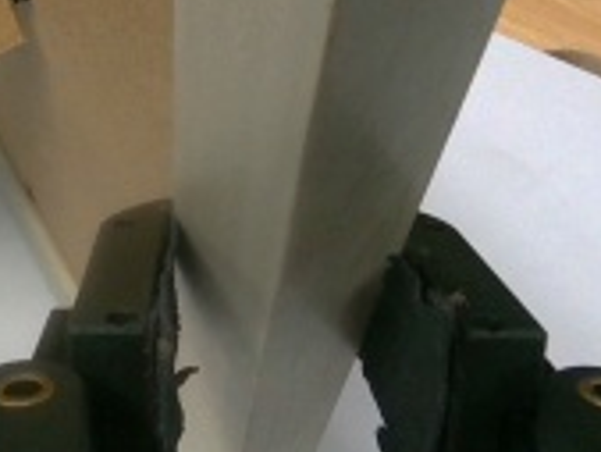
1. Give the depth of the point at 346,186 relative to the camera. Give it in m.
0.075m
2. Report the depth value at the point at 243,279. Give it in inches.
3.4in
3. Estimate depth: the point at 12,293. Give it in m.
0.240m
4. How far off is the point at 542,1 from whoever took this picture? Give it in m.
0.384m
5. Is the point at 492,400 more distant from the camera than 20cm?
no
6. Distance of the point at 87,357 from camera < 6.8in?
yes
